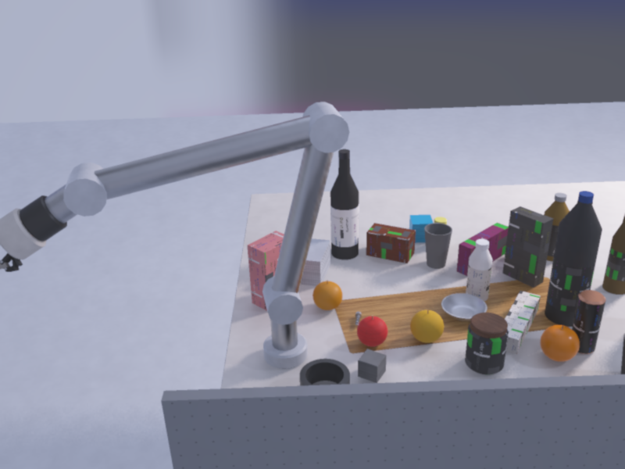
- whats closer to the camera the jar located at column 487, row 343 or the box located at column 527, row 246
- The jar is nearer the lens.
- whats closer to the camera point column 302, row 165 or the bowl located at column 463, row 306
- Point column 302, row 165 is nearer the lens.
- whats closer to the camera point column 51, row 211 or point column 313, row 272
- Point column 51, row 211 is nearer the lens.
- whats closer to the camera point column 243, row 255 or point column 487, row 292
- Point column 487, row 292 is nearer the lens.
- whats closer to the camera point column 452, row 382 or point column 505, row 233
- Point column 452, row 382 is nearer the lens.
- How much is the distance from the box located at column 527, row 246 to the bowl located at column 463, row 306, in m?
- Approximately 0.22 m.
- Straight-line distance, the jar located at column 487, row 343 to point column 243, row 255, in m?
- Just about 0.76 m.
